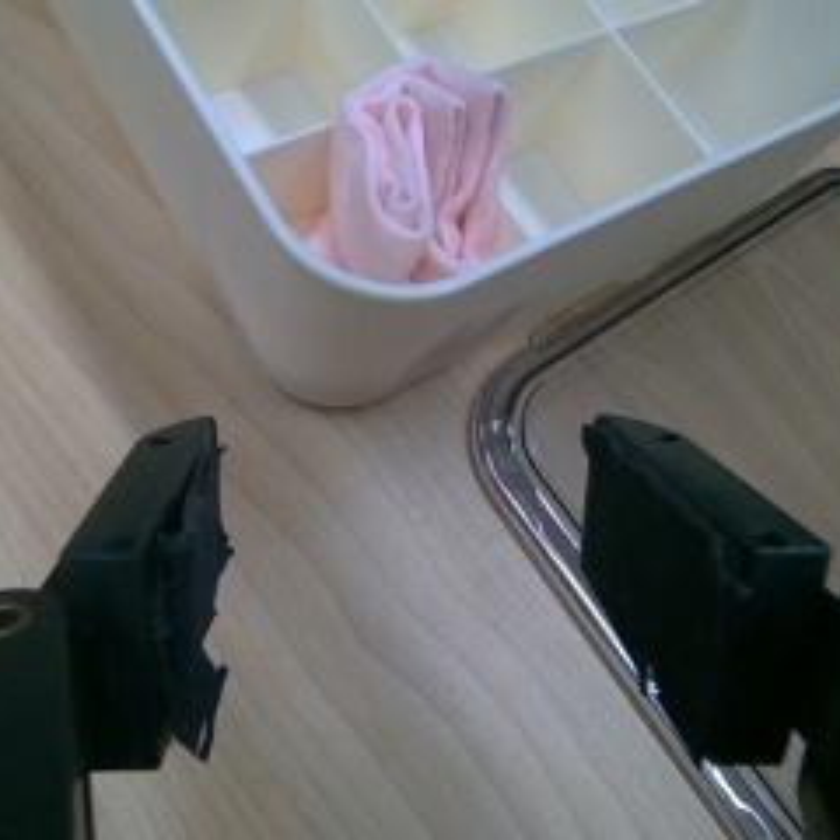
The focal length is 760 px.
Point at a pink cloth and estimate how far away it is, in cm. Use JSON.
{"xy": [407, 225], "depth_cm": 16.5}
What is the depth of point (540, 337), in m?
0.229
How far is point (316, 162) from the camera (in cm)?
19.1
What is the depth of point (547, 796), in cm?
18.7
